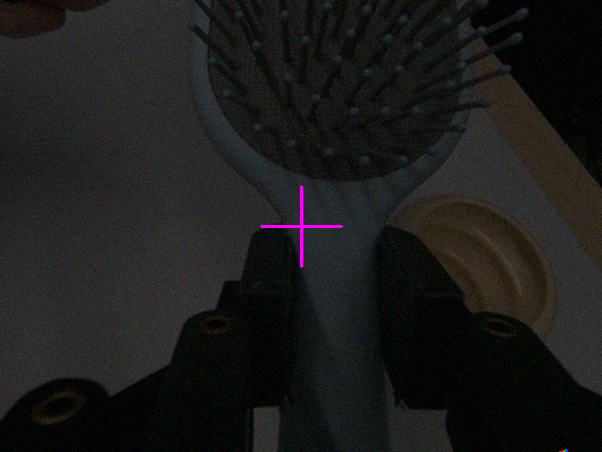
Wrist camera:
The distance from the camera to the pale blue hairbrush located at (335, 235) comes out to 84 mm.
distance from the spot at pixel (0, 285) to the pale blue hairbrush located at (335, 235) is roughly 280 mm
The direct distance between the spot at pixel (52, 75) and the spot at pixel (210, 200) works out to 187 mm.
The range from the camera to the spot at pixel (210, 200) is 329 mm.
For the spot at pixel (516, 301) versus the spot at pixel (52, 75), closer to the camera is the spot at pixel (516, 301).
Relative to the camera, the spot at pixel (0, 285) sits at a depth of 270 mm.
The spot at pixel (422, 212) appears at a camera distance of 234 mm.
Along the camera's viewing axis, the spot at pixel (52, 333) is 262 mm out.
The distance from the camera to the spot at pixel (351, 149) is 85 mm.
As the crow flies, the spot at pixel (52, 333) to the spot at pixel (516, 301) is 283 mm.
